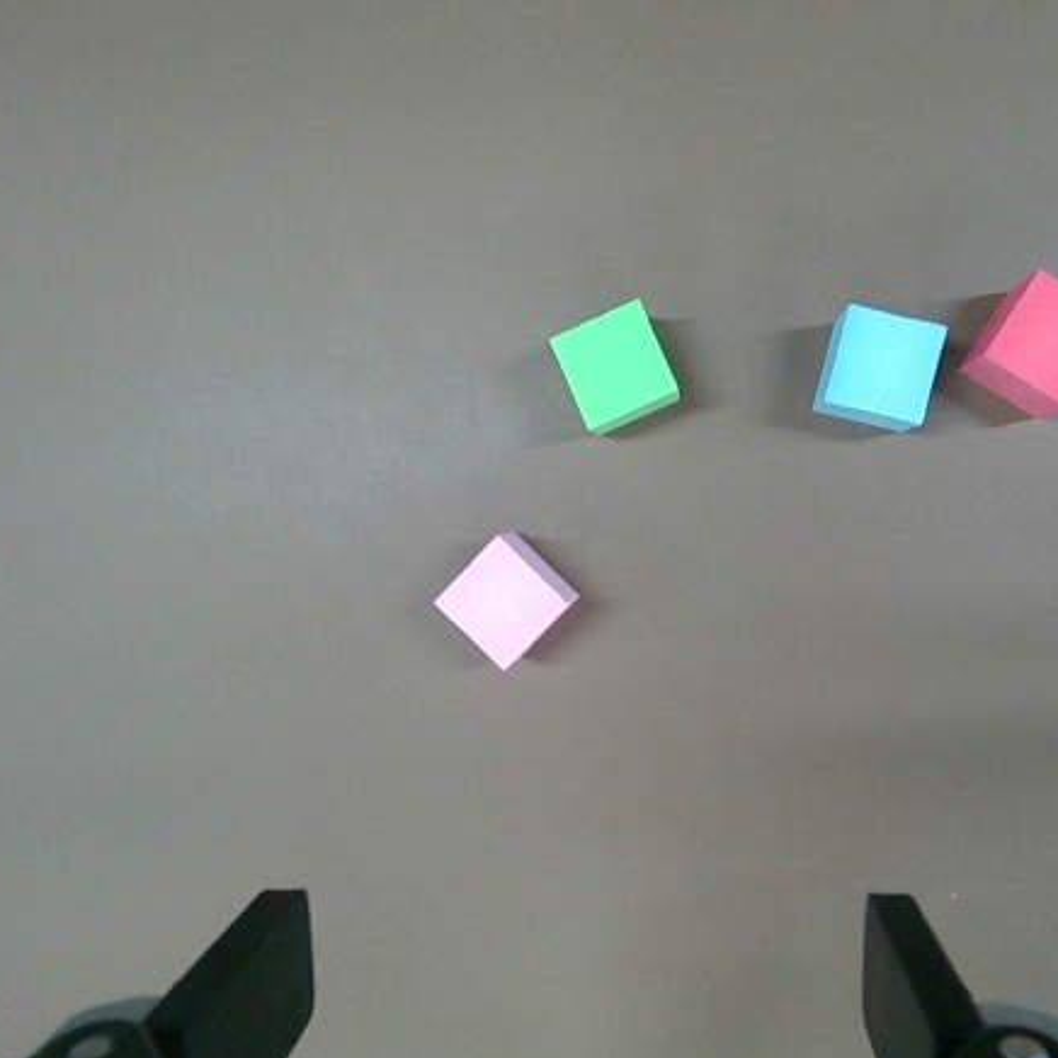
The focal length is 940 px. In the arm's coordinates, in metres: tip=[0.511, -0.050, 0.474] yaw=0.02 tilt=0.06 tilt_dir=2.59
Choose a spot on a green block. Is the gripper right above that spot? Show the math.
Green block: pixel (619, 374)
Where the gripper would land: (669, 645)
Error right in the picture ~ -0.026 m
Error up in the picture ~ 0.172 m
Picture right, in the arm's axes = (cos(yaw), sin(yaw)) = (cos(0.02), sin(0.02)) = (1.000, 0.020)
Picture up, in the arm's axes = (-sin(yaw), cos(yaw)) = (-0.020, 1.000)
Move = error right * picture right + error up * picture up = -0.026 * (1.000, 0.020) + 0.172 * (-0.020, 1.000) = (-0.029, 0.171) m
Target = tip + move = (0.511, -0.050) + (-0.029, 0.171) = (0.482, 0.121) m
Distance to move = sqrt((-0.029)**2 + 0.171**2) = 0.173 m
Lined up (within 0.02 m)? 0.173 >= 0.02, so no
